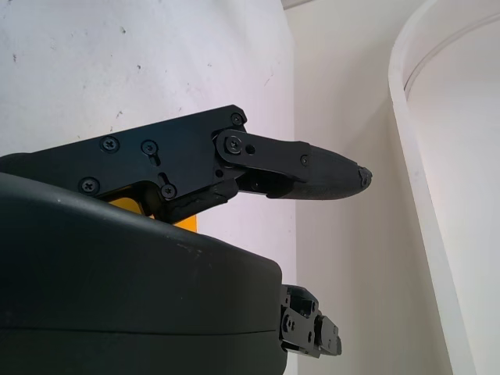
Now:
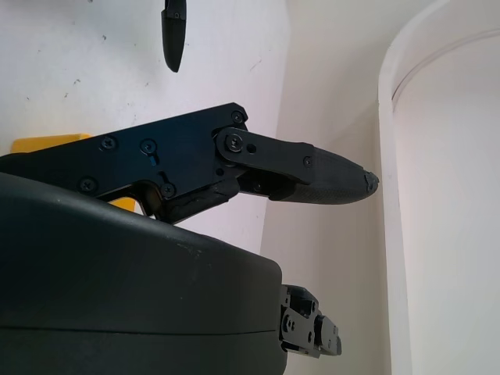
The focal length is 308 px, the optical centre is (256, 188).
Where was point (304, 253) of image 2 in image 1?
[337, 262]
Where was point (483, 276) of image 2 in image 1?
out of view
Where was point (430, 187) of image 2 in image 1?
[458, 178]
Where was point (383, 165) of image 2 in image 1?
[408, 162]
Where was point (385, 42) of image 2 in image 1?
[388, 40]
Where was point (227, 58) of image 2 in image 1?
[244, 75]
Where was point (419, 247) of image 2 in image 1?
[458, 242]
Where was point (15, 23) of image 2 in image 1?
[62, 63]
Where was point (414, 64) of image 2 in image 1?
[420, 58]
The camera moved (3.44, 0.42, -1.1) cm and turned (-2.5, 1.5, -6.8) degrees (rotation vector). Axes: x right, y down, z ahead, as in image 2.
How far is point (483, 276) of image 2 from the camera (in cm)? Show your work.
Match in image 1: out of view, so can't triangulate
Depth by eye ≈ 59.4 cm
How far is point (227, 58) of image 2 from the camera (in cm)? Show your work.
Match in image 1: (244, 75)
Lens distortion: small
Without the rotation = (244, 75) rotated by (2.5, -1.5, 6.8) degrees = (250, 58)
Disparity in x = 250 - 227 = 23 px
Pixels from centre = 250 - 256 = -6 px
Depth = (focal length · move right - pixels from centre · move ahead) / disparity = (308 · 3.44 - (-6) · (-1.1)) / 23 = (1059.52 - 6.6) / 23 = 1052.92 / 23 = 45.8 cm
